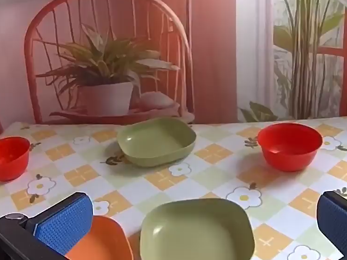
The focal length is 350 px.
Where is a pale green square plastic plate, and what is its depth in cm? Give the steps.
Position in the image: (197, 238)
Edges: (138, 246), (254, 237)
Apparent size = √((254 − 138)² + (246 − 237)²) = 116 px
Real size ≈ 15.0 cm
Depth = focal length × real size ÷ apparent size = 350 × 15.0 ÷ 116 = 45.3 cm
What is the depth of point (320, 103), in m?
0.906
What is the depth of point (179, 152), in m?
0.630
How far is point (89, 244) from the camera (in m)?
0.450
